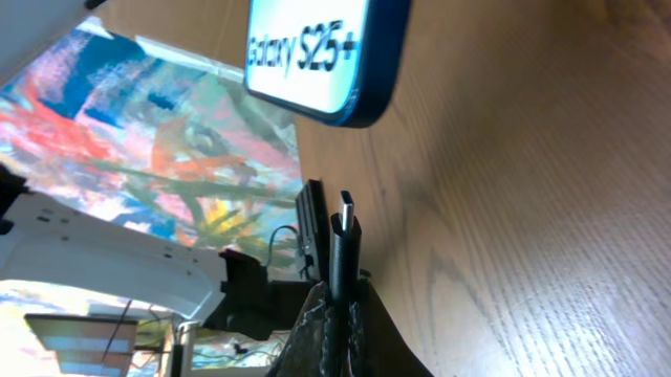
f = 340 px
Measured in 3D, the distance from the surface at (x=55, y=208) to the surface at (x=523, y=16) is 444 mm.
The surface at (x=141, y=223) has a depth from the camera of 1207 mm.
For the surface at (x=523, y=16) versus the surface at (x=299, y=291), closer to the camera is the surface at (x=523, y=16).
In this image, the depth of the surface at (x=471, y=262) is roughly 287 mm.
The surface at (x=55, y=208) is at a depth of 304 mm.
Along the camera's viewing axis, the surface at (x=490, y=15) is 316 mm out.
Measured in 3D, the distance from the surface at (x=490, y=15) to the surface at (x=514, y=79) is 79 mm.
